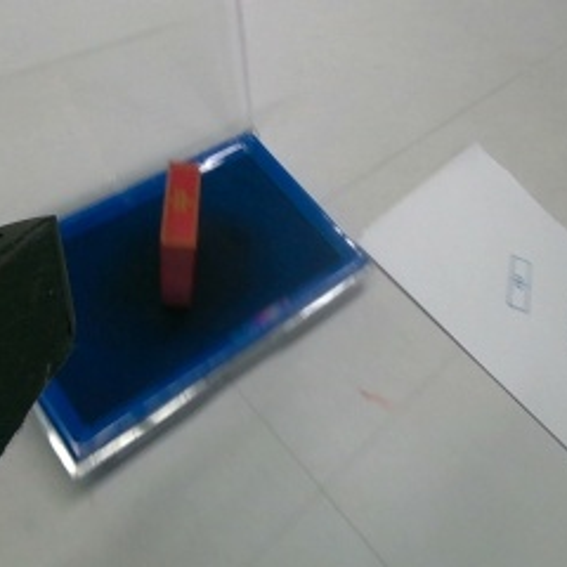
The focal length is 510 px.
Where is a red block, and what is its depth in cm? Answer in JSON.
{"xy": [180, 235], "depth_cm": 15.3}
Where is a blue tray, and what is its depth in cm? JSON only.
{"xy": [261, 253], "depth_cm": 20.7}
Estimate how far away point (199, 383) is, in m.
0.18
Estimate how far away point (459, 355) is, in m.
0.22
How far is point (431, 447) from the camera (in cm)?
19.6
